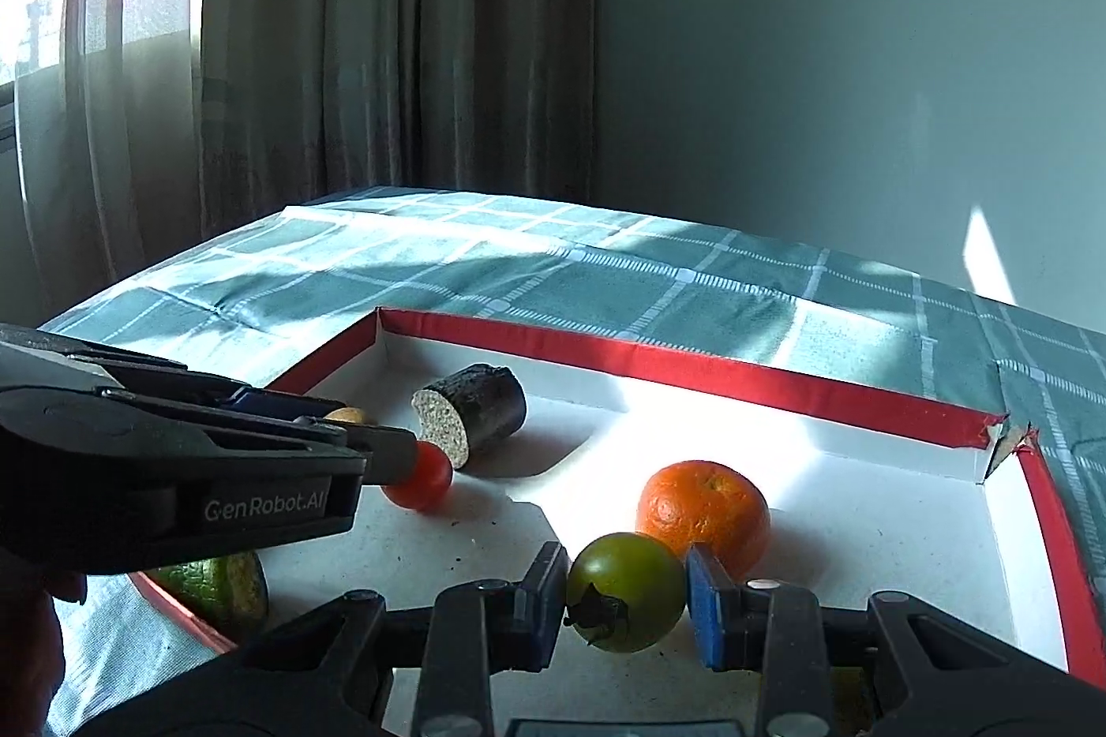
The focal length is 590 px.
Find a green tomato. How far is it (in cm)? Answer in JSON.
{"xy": [624, 585], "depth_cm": 12.7}
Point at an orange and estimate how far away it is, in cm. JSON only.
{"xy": [695, 500], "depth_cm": 18.0}
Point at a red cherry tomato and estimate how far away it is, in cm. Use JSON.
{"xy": [427, 486], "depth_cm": 20.0}
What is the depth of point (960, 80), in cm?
73.6
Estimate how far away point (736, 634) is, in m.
0.091
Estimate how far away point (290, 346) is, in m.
0.313
